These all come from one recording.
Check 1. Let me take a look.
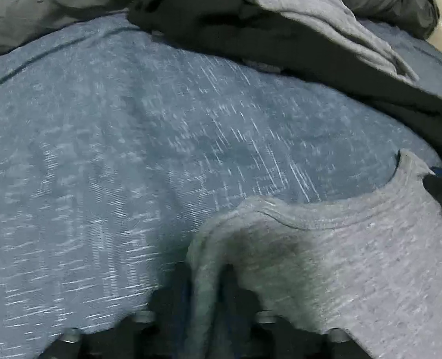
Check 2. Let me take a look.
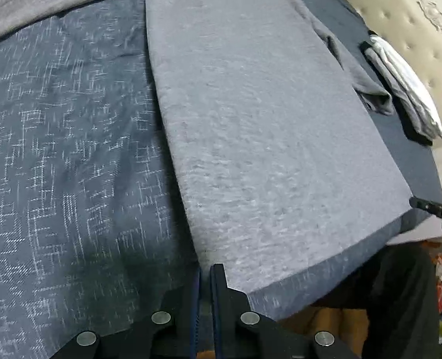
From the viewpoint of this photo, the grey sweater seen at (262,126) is 24.3cm away.
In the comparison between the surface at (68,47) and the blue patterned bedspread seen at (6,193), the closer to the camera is the blue patterned bedspread seen at (6,193).
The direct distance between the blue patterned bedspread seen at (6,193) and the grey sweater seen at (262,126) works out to 23.9cm.
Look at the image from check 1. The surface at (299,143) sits 18.6cm from the camera.
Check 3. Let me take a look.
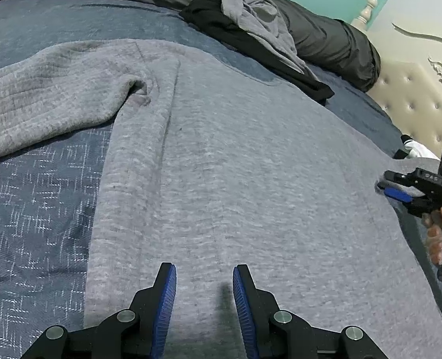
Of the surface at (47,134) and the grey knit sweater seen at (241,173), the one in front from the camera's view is the surface at (47,134).
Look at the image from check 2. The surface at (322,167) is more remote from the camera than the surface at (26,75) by 10.9cm.
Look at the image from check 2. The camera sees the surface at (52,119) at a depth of 16.3cm.
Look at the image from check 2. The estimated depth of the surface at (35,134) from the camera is 15.1cm.
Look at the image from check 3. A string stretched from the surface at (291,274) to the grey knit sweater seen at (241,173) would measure 10.4cm.
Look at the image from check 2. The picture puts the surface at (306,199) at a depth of 23.5cm.
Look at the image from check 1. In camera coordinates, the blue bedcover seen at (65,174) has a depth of 14.9cm.
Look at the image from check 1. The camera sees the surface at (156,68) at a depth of 23.1cm.
